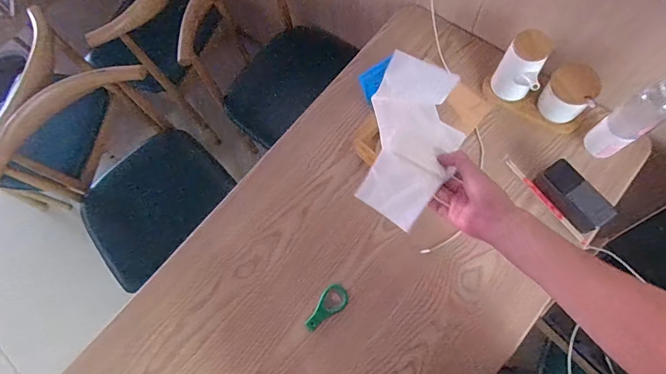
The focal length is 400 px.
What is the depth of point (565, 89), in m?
0.679
